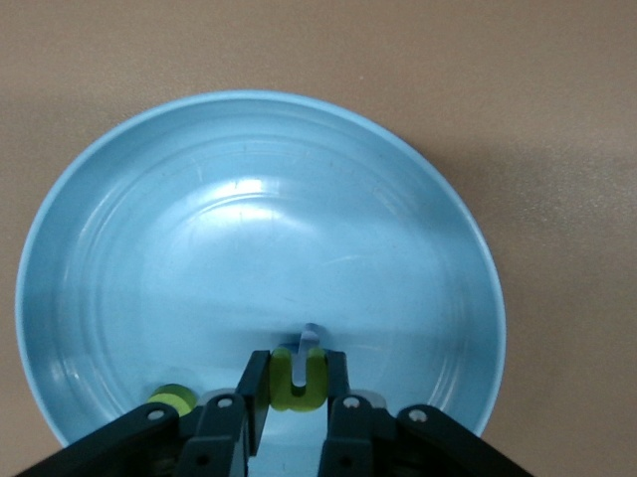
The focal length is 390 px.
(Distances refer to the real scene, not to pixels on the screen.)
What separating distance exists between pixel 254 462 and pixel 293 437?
0.93 inches

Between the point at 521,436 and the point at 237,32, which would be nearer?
the point at 237,32

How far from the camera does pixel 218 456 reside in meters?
0.087

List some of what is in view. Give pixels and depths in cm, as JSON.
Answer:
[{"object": "yellow-green letter", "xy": [282, 383], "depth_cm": 15.0}]

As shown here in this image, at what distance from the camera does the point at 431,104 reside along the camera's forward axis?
160 millimetres

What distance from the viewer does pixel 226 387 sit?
0.185m

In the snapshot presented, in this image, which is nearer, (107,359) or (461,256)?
(461,256)

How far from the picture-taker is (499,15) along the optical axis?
15.2cm

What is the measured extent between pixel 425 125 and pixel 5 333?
22.3cm

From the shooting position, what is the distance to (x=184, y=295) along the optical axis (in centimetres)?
17.7

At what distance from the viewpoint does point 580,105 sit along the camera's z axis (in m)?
0.157

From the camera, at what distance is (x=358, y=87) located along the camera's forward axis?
160 mm

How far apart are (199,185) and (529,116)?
5.55 inches

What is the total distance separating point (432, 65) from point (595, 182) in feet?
0.280

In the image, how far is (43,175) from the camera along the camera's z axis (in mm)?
174

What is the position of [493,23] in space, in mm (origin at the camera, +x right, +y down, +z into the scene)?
(68, -88, 153)

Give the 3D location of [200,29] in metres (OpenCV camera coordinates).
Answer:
(-0.050, -0.089, 0.159)
